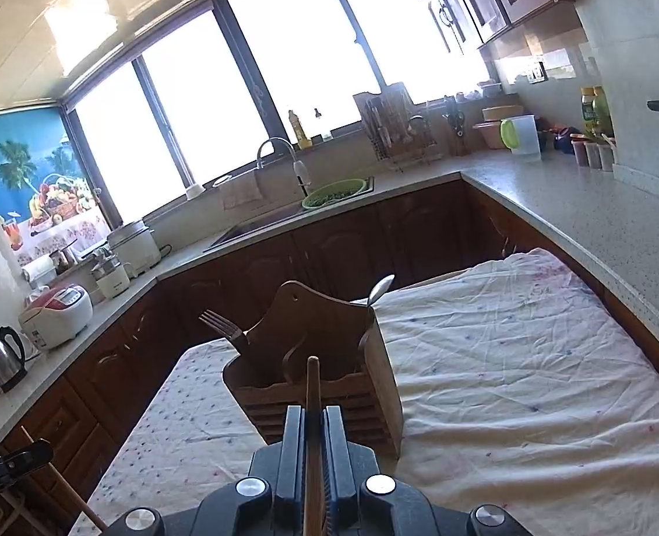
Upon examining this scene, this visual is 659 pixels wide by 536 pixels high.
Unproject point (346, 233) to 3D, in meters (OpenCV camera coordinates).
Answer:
(0.067, -0.136, 1.418)

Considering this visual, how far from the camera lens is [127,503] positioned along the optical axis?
0.353 metres

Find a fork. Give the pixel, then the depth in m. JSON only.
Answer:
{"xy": [223, 326], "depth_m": 0.358}

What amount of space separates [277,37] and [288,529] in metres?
2.268

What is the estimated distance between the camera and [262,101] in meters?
1.933

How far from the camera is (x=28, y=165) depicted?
5.182 ft

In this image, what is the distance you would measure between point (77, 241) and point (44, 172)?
1.772 ft

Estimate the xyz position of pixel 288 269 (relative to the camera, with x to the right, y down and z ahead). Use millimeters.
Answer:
(-173, 4, 1505)

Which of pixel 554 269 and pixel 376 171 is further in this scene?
pixel 376 171

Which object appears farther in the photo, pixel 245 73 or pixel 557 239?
pixel 245 73

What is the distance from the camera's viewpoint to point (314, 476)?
0.356 feet

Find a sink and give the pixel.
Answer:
[278,215]

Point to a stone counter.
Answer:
(622, 227)

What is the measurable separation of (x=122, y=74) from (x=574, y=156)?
2578 millimetres

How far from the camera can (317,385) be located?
13.4cm

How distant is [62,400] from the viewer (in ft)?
2.950

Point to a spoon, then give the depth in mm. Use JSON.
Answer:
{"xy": [380, 288], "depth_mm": 329}

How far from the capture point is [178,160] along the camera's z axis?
2109mm

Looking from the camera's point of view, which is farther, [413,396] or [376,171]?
[376,171]

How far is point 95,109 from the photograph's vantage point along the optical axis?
78.98 inches

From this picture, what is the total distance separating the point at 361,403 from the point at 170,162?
2272mm
